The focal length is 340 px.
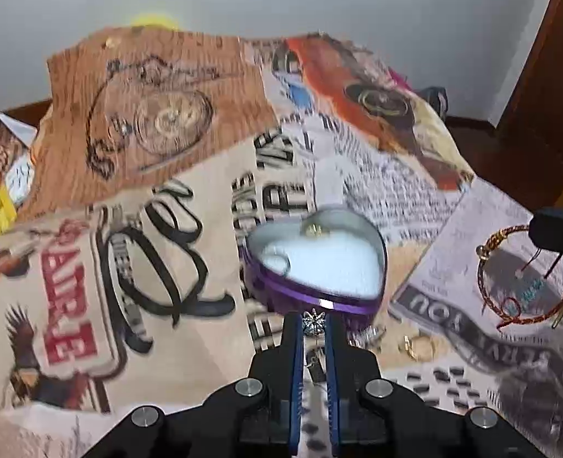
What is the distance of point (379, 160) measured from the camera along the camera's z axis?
36.2cm

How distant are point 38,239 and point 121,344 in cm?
17.1

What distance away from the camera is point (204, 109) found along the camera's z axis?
0.501 meters

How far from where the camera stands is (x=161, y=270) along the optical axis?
0.256 meters

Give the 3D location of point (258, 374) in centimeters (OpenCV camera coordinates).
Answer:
(-0.7, 4.0, 8.8)

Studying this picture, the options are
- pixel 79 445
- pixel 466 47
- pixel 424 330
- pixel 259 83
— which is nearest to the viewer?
pixel 79 445

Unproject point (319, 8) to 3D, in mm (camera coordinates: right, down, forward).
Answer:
(137, -942, 1218)

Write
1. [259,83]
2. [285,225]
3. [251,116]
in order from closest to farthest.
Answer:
[285,225] → [251,116] → [259,83]

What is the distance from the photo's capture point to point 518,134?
168.6cm

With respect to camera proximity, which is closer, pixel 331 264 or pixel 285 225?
pixel 331 264

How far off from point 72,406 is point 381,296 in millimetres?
203

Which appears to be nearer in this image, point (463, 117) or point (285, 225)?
point (285, 225)

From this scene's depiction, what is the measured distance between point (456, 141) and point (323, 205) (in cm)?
185.9

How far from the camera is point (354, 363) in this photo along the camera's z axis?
89 mm

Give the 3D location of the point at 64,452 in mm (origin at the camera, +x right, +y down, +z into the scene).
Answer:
(-124, 119, 126)

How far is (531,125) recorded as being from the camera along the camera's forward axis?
157.2 cm

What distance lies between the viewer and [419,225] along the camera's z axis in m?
0.300

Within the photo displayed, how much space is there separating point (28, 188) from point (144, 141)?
0.713ft

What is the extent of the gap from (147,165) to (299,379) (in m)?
0.443

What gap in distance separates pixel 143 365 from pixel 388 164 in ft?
1.018

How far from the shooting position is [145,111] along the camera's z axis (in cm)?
48.2

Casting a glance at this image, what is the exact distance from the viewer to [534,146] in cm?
157.8

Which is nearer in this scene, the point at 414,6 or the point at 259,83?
the point at 259,83
